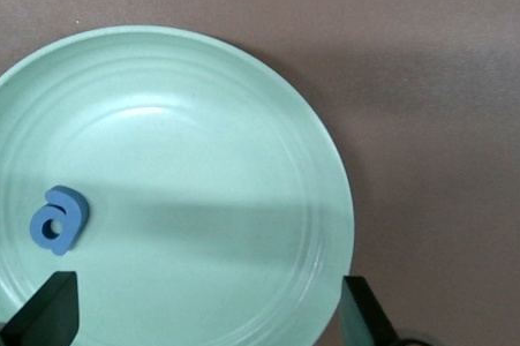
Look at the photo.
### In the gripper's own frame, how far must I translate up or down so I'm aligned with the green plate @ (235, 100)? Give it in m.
up: 0.070m

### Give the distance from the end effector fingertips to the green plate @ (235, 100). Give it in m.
0.096m

